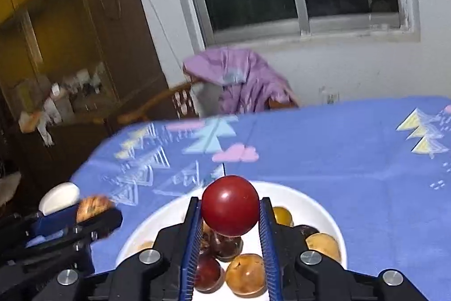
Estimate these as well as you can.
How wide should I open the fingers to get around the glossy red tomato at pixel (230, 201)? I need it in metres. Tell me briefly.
Approximately 0.025 metres.
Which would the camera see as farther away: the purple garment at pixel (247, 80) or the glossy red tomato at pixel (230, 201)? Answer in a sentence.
The more distant is the purple garment.
